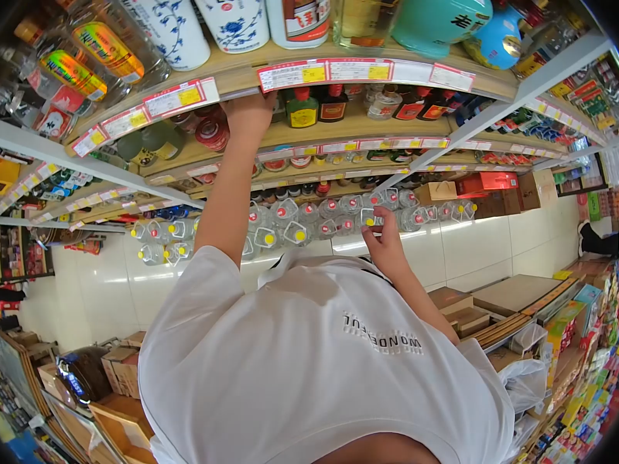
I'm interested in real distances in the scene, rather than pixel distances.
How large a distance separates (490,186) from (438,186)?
0.320 meters

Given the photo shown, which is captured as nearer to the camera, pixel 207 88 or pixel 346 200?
pixel 207 88

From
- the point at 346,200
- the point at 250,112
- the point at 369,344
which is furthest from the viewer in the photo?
the point at 346,200

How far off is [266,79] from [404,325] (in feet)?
1.212

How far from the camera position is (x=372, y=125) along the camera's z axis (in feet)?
1.795

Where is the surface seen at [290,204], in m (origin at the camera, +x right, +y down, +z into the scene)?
(-0.103, -0.152, 1.294)

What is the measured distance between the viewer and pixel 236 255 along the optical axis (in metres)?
0.419

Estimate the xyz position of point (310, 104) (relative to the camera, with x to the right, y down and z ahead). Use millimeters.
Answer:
(4, -272, 455)

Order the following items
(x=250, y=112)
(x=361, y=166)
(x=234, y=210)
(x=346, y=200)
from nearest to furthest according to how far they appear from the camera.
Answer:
(x=250, y=112) → (x=234, y=210) → (x=361, y=166) → (x=346, y=200)

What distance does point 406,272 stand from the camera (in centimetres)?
41.4

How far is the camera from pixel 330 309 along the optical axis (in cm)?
26.6

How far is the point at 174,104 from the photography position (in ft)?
0.857

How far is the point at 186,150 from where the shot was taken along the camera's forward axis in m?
0.539

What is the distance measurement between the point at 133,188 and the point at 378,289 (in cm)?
68.1

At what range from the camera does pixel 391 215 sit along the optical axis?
17.76 inches

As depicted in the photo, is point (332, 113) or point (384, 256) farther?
point (332, 113)

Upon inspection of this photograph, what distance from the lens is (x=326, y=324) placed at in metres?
0.239

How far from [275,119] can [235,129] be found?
0.686ft

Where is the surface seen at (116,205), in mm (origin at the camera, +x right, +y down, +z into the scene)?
(-873, -125, 812)

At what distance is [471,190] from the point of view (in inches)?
45.25

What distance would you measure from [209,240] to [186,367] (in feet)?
0.879

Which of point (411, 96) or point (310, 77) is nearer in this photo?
point (310, 77)

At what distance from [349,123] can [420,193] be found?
2.986ft
